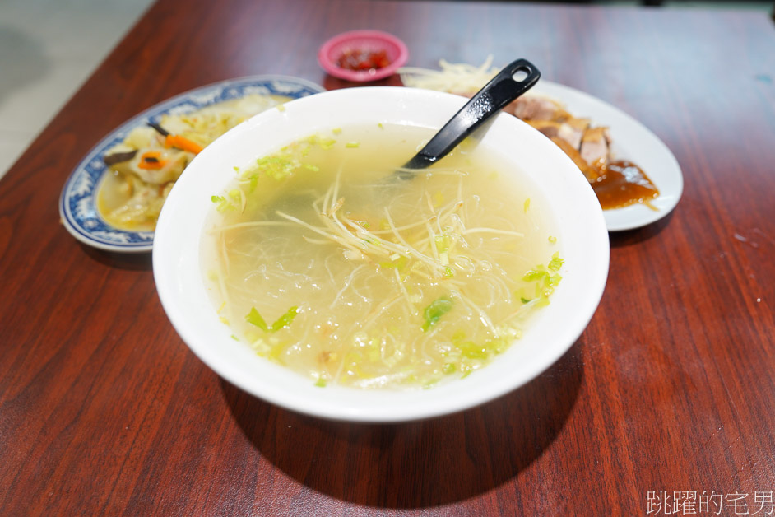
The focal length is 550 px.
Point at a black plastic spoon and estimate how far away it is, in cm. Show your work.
Pixel: (475, 114)
Opposite edges: (401, 178), (532, 64)
Apparent size = sqrt((532 - 401)^2 + (178 - 64)^2) = 174 px
Physical size ≈ 9.3 cm
Distance from the camera = focal length * physical size / apparent size = 550 * 9.3 / 174 = 29.4 cm
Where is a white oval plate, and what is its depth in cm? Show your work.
Pixel: (96, 169)
Opposite edges: (64, 225), (296, 77)
Apparent size = sqrt((296 - 64)^2 + (225 - 77)^2) = 275 px
Physical size ≈ 17.8 cm
Distance from the camera = focal length * physical size / apparent size = 550 * 17.8 / 275 = 35.6 cm
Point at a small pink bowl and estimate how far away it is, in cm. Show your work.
Pixel: (365, 45)
Opposite edges: (317, 56), (408, 52)
Apparent size = sqrt((408 - 317)^2 + (56 - 52)^2) = 91 px
Physical size ≈ 7.7 cm
Distance from the camera = focal length * physical size / apparent size = 550 * 7.7 / 91 = 46.5 cm
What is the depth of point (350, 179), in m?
0.309
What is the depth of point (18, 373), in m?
0.275
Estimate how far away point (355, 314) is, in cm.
24.7
